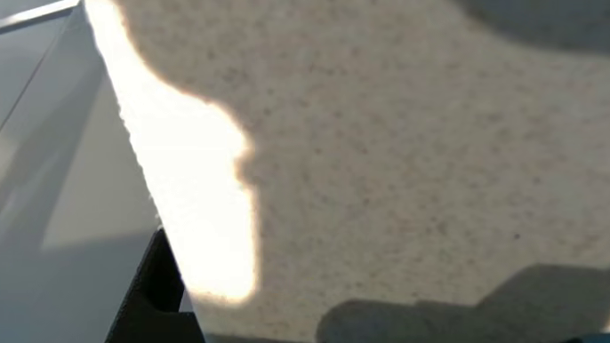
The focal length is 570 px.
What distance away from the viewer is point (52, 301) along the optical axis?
22.4 centimetres

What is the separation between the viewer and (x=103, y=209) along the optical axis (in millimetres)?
260

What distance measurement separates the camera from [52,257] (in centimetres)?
24.3

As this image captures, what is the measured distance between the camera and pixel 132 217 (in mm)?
251

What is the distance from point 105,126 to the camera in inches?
12.23

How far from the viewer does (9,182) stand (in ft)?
0.960

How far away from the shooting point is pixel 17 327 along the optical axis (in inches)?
8.61
